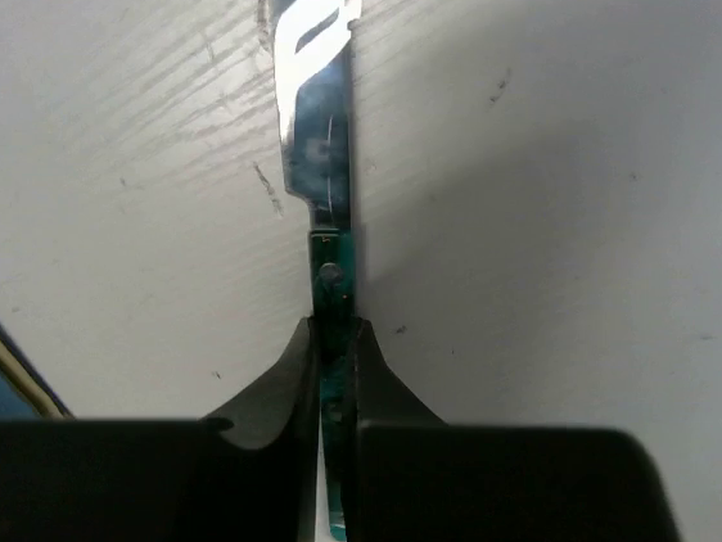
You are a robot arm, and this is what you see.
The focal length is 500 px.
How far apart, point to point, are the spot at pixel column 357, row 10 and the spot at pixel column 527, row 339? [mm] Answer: 97 mm
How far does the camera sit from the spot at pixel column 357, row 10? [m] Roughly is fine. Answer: 0.11 m
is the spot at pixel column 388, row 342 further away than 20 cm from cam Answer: no
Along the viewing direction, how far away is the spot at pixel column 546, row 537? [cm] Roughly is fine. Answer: 3 cm
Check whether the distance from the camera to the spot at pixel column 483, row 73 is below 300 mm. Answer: yes
